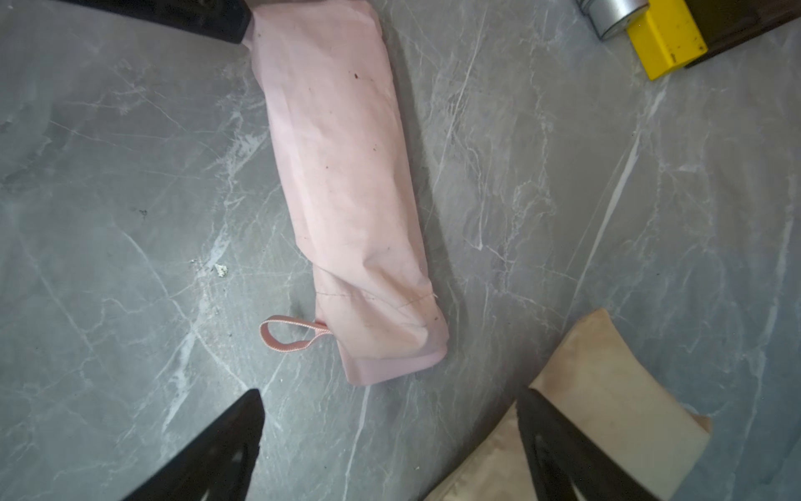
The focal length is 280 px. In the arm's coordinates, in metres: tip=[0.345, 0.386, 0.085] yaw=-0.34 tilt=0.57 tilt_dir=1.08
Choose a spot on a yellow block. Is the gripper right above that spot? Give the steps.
Yellow block: at (666, 37)
Where the gripper would land: (385, 362)
Gap right in the image ≈ 0.178 m
Gap up in the image ≈ 0.183 m
Image right, in the arm's axes = (cos(yaw), sin(yaw)) = (cos(-0.34), sin(-0.34)) = (0.943, -0.333)
Image up, in the arm's axes = (-sin(yaw), cos(yaw)) = (0.333, 0.943)
Move = gap right × image right + gap up × image up = 0.178 × (0.943, -0.333) + 0.183 × (0.333, 0.943) = (0.229, 0.113) m
Target = tip + move = (0.345, 0.386) + (0.229, 0.113) = (0.574, 0.499) m
Distance to move = √(0.229² + 0.113²) = 0.255 m
Lined up (within 0.02 m)? 0.255 ≥ 0.02, so no
